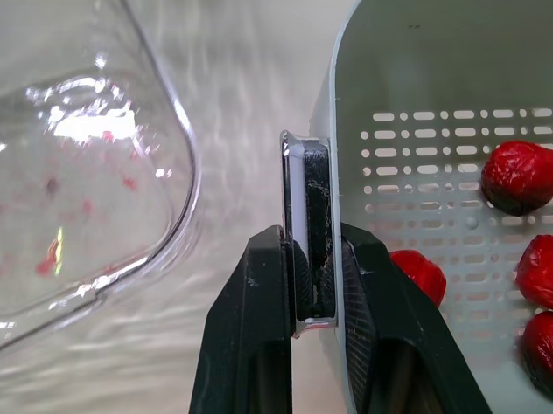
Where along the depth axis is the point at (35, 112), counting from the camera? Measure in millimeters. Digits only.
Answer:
186
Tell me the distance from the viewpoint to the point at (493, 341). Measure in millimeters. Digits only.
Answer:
138
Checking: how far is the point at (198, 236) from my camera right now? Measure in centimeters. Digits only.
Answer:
17.6
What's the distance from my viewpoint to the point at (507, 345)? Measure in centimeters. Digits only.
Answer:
13.8
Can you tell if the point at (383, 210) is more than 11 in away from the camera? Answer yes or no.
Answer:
No.
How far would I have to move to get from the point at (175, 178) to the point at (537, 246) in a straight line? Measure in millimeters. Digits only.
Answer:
168
